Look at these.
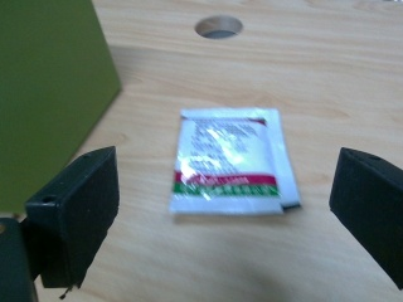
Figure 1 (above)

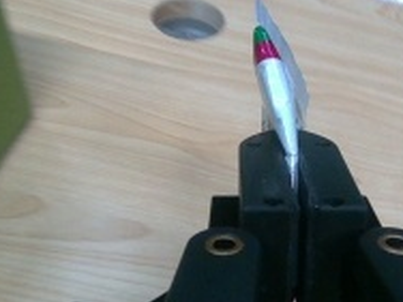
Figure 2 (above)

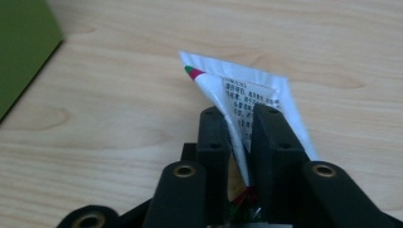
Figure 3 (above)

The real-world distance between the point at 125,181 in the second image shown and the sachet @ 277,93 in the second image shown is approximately 5.2in.
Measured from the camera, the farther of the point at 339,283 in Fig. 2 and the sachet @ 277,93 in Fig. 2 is the sachet @ 277,93 in Fig. 2.
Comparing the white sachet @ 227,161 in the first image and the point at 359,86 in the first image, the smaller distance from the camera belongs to the white sachet @ 227,161 in the first image.
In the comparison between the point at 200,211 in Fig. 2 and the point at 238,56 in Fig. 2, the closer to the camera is the point at 200,211 in Fig. 2.
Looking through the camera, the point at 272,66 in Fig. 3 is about 6.2in away.
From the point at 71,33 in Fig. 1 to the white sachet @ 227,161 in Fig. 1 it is 4.8in.
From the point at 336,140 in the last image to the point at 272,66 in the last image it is 2.2in.
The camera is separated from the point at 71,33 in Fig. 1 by 6.4in.
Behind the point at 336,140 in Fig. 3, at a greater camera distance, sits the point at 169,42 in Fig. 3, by 1.5in.
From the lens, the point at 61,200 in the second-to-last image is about 8.7in away.
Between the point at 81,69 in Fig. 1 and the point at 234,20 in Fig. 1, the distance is 7.4in.
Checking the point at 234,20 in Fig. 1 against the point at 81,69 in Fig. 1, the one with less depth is the point at 81,69 in Fig. 1.
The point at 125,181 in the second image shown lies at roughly 9.0in from the camera.
